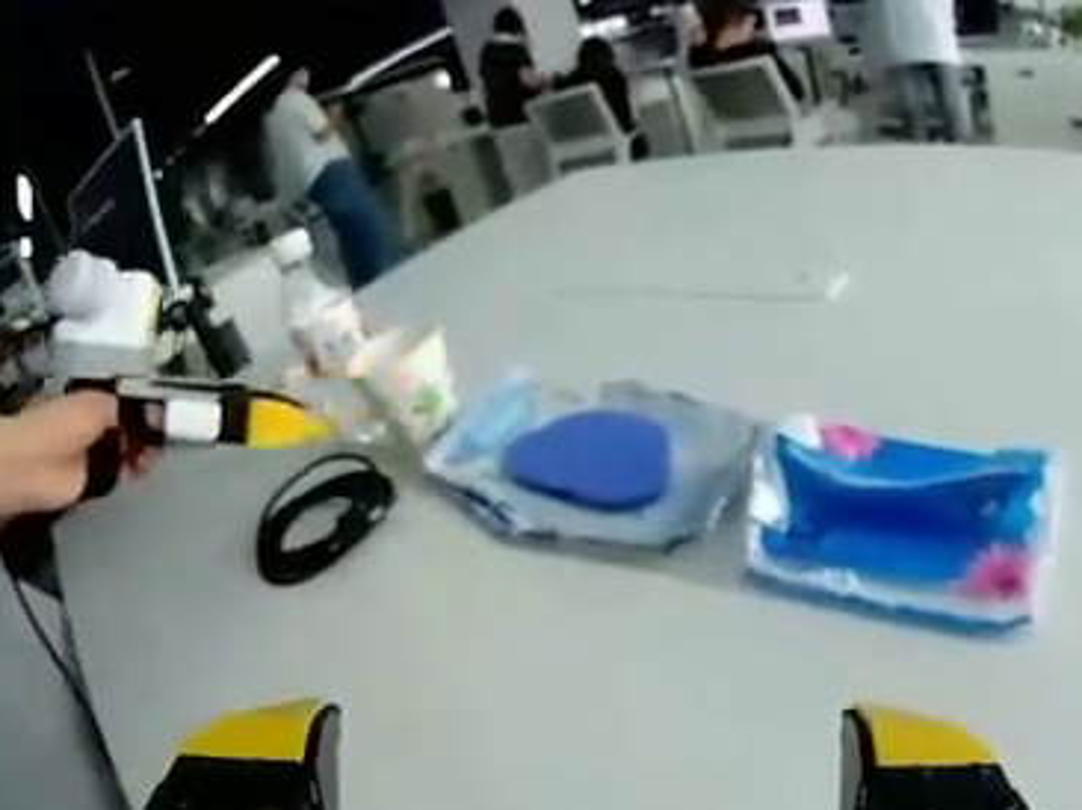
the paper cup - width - 6.0 centimeters
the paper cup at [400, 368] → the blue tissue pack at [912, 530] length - 31.2 centimeters
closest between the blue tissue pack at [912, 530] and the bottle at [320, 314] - the blue tissue pack
